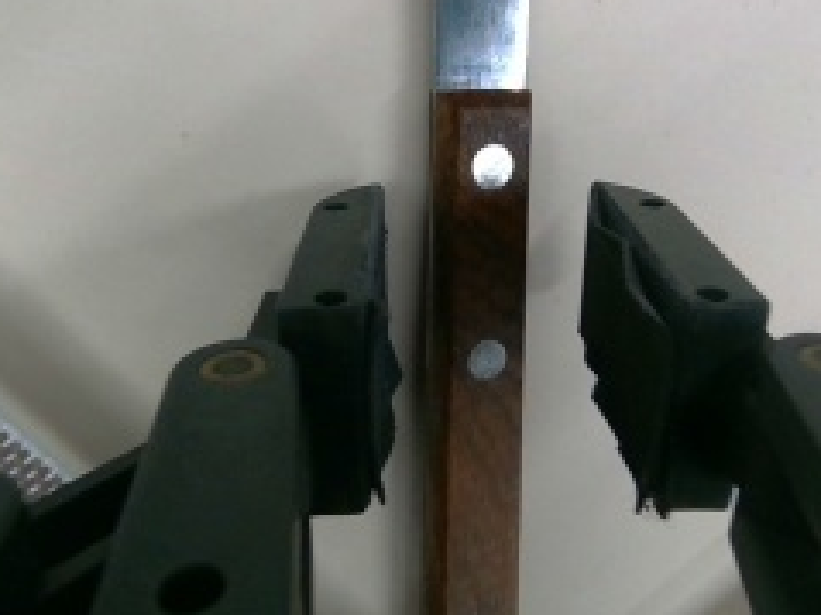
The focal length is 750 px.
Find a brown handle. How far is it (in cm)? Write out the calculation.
Position in the image: (479, 118)
Endpoints: (428, 388), (520, 391)
Apparent size = sqrt((520 - 428)**2 + (391 - 388)**2) = 92 px
Real size ~ 1.2 cm
Distance = focal length * real size / apparent size = 750 * 1.2 / 92 = 9.8 cm
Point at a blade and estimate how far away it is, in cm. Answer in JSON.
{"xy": [479, 8], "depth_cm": 9.4}
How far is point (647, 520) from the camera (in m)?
0.130
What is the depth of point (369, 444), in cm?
7.1
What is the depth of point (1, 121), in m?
0.085
